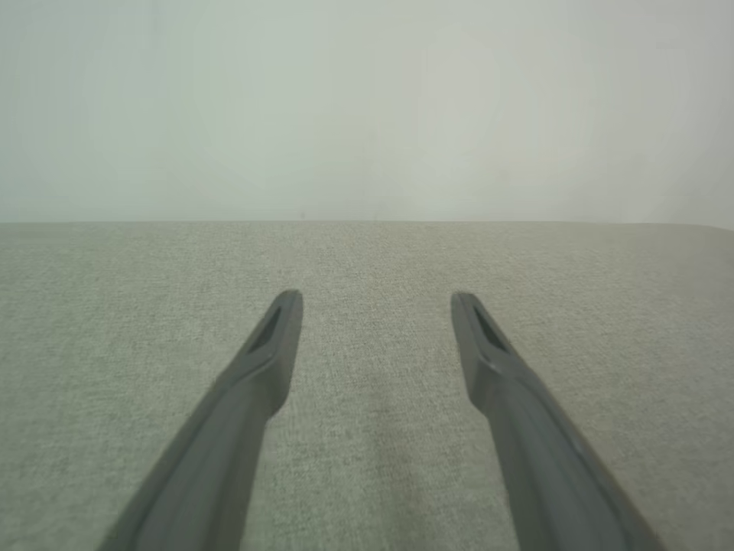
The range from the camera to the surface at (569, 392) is 0.17 m.
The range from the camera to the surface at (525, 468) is 0.06 m.
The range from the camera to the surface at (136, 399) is 0.14 m.
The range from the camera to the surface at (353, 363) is 0.17 m.
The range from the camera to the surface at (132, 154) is 0.41 m.
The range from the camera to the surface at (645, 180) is 0.64 m.
